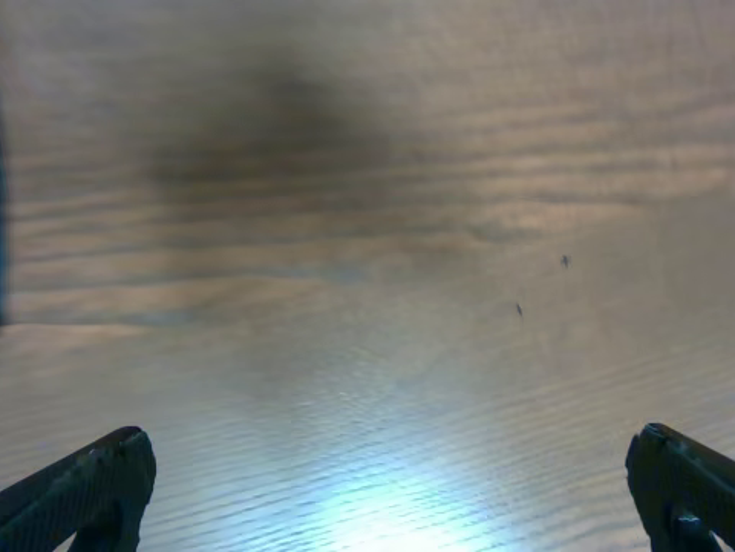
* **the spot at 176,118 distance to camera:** 10 inches
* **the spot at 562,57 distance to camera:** 11 inches
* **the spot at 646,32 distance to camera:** 11 inches
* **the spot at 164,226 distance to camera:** 9 inches
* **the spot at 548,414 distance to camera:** 10 inches
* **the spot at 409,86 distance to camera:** 10 inches
